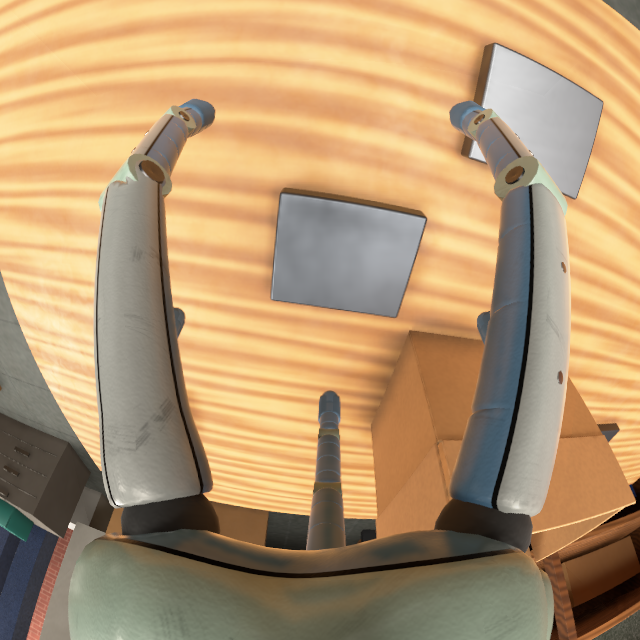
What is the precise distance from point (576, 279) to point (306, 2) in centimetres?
40.4

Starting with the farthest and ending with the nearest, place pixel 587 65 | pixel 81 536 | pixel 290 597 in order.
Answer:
pixel 81 536, pixel 587 65, pixel 290 597

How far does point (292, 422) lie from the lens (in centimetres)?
47.1

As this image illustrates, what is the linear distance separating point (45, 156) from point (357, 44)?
1.117ft

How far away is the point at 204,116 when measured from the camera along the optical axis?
110 mm

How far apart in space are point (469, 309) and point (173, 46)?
0.40 m

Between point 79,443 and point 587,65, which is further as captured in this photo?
point 79,443

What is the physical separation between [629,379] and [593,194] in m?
0.40

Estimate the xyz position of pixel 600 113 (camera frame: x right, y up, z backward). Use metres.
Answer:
(0.263, 0.193, -0.187)

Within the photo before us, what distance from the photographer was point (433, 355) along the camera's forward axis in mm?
333

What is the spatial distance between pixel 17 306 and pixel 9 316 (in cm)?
177.7

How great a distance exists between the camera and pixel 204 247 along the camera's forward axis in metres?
0.32

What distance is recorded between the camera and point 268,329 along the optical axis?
37.2 centimetres

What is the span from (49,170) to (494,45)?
17.82 inches

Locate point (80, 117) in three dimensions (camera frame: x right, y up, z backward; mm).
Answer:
(-241, 204, -228)

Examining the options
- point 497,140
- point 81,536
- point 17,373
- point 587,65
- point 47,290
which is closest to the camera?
point 497,140

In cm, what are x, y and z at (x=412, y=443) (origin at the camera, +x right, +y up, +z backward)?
(8.9, -11.9, -29.7)

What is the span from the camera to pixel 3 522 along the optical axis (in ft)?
4.74

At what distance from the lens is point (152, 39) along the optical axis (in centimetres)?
19.2

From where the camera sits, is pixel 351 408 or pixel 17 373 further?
pixel 17 373

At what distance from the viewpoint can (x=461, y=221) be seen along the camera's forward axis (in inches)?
11.40

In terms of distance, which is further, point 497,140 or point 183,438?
point 497,140

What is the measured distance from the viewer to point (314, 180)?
275 millimetres
